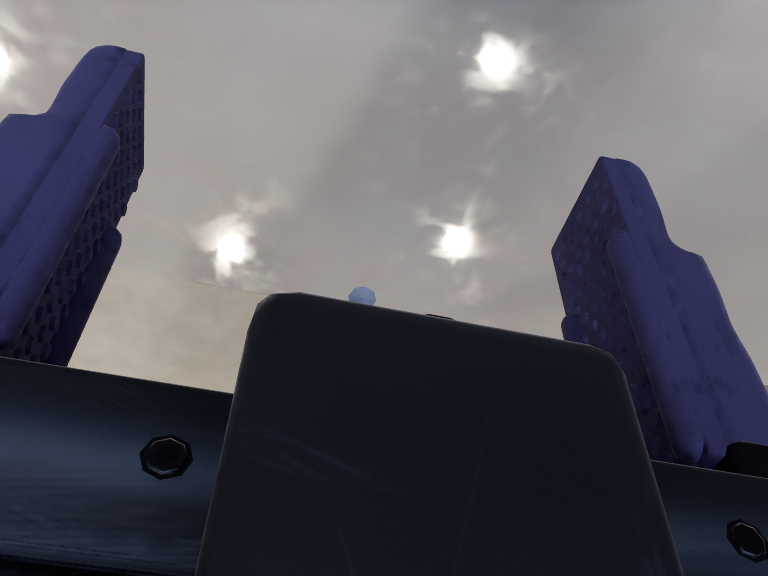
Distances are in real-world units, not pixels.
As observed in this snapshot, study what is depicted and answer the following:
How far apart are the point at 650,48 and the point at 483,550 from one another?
471mm

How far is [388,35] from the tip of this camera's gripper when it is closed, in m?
0.322

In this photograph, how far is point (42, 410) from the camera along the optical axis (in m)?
0.068

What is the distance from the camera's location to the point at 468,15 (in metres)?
0.440

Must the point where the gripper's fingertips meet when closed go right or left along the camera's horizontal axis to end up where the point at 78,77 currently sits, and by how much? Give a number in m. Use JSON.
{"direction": "left", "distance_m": 0.051}

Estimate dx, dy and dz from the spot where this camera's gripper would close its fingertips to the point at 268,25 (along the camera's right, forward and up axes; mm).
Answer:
(-69, 291, 136)

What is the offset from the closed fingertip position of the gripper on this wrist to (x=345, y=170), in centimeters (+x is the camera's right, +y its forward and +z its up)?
(-2.5, 36.3, 5.8)

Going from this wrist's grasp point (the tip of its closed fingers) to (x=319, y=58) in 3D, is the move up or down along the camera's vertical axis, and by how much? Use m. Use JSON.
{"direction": "up", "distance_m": 0.120}

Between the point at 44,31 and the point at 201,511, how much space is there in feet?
1.547

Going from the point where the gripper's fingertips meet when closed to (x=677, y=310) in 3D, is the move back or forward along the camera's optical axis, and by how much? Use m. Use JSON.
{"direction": "back", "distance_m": 0.037}

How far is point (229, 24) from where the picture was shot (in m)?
0.447

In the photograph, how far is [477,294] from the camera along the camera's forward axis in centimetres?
60.2

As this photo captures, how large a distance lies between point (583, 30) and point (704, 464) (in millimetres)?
399

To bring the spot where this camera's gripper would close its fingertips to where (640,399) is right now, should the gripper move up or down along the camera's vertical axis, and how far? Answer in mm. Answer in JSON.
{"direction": "down", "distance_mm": 46}

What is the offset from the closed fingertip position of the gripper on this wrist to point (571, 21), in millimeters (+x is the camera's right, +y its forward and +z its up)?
(119, 286, 137)

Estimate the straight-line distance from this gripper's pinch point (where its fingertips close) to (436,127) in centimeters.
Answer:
35.0

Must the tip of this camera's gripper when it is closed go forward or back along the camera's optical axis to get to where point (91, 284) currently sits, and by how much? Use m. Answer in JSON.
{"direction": "back", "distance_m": 0.032}

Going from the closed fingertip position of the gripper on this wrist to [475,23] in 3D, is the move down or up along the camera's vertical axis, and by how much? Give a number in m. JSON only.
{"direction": "up", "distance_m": 0.136}

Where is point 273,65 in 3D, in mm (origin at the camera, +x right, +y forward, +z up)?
(-72, 465, 145)

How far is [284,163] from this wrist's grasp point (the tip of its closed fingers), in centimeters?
37.2
